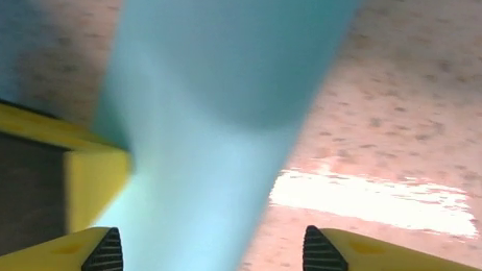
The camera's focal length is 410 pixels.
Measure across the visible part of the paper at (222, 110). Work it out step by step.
Real span ≈ 8.2 cm
Edge pixels: (107, 76), (300, 133)
Span in the image = √((300 - 107)² + (133 - 76)²) = 201 px
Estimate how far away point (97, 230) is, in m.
0.085
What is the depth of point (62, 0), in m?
0.172
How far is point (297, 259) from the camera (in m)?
0.160
